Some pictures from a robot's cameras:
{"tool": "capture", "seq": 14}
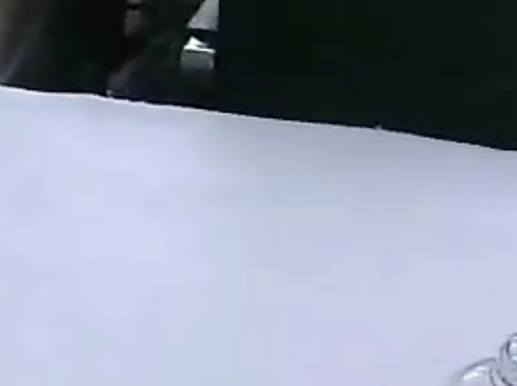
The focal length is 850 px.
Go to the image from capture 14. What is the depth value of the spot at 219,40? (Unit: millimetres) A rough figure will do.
It's about 673 millimetres away.

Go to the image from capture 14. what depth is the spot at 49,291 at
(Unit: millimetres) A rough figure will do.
368 millimetres, roughly.

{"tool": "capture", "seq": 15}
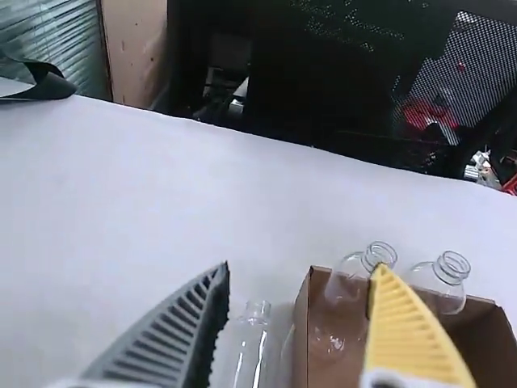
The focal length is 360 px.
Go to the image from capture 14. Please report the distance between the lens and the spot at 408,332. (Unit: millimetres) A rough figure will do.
I'd estimate 360 millimetres.

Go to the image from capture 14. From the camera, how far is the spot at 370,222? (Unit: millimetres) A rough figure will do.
Maybe 418 millimetres.

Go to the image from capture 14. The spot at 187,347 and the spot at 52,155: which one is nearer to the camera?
The spot at 187,347 is closest.

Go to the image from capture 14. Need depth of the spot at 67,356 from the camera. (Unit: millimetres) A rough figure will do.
337 millimetres from the camera.

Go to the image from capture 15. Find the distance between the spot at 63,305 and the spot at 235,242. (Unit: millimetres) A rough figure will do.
My estimate is 143 millimetres.

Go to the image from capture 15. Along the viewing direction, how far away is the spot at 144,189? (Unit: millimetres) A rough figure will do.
Roughly 369 millimetres from the viewpoint.

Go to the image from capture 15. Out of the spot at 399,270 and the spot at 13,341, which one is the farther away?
My answer is the spot at 399,270.

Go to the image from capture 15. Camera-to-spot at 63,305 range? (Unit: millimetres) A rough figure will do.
It's about 265 millimetres away.

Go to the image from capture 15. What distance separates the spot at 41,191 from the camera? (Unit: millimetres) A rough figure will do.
It's 345 millimetres away.

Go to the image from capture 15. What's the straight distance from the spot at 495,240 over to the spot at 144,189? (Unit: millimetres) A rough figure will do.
I'd say 379 millimetres.

